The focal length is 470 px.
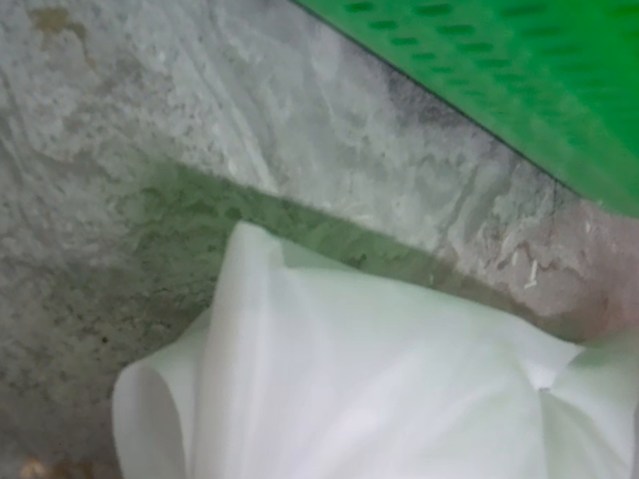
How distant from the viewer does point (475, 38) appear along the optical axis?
0.102m

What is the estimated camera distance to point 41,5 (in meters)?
0.070

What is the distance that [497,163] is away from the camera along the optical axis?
0.187m

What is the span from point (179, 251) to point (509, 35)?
0.226 feet

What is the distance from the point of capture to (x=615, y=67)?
0.355 ft

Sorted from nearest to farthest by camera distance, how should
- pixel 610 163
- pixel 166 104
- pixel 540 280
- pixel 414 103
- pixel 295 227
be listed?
pixel 166 104, pixel 295 227, pixel 414 103, pixel 610 163, pixel 540 280

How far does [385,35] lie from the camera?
106 millimetres

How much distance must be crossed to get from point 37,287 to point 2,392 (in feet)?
0.056

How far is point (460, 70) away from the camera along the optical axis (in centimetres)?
11.7

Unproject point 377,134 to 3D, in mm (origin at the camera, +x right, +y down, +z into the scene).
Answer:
(13, -25, 135)

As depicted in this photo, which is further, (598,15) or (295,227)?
(295,227)

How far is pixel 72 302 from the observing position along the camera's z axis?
0.073 meters

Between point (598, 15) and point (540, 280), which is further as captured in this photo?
point (540, 280)

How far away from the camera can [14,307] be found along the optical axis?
66 millimetres

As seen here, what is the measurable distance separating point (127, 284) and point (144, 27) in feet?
0.142

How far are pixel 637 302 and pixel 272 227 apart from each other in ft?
0.973

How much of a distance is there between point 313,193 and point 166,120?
0.138ft

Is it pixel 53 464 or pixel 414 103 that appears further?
pixel 414 103

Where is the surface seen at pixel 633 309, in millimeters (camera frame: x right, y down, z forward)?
(172, 41, 330)

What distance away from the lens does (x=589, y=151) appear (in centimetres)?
16.2

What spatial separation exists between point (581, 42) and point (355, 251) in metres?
0.057

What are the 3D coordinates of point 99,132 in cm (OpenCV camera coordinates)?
(-3.8, -1.8, 7.7)

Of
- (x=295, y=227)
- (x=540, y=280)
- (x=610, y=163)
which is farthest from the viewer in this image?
(x=540, y=280)
